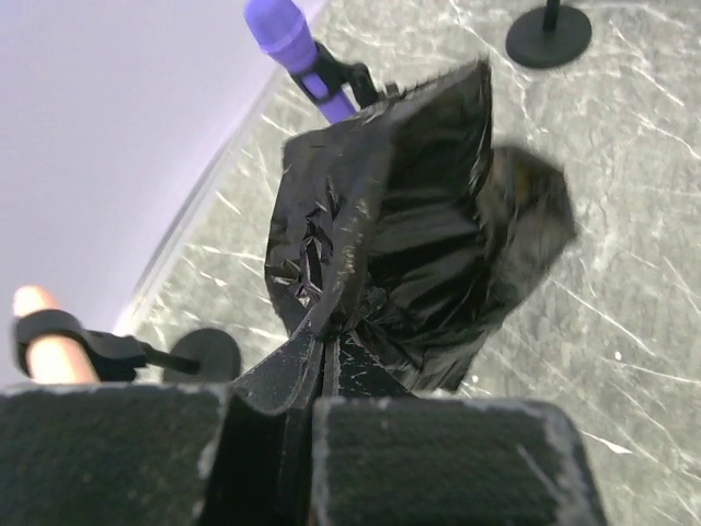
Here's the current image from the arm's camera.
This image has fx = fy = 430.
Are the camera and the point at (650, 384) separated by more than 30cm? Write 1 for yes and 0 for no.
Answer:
1
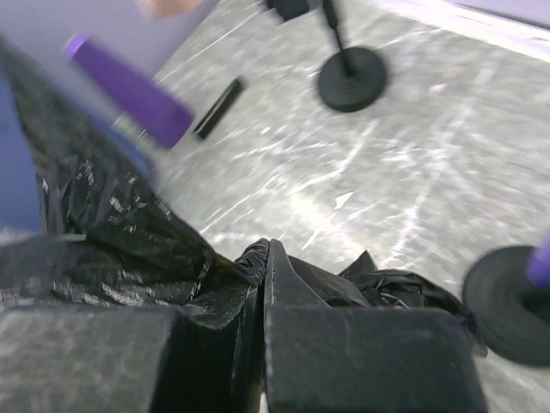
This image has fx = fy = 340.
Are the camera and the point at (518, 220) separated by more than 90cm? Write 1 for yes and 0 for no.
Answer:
0
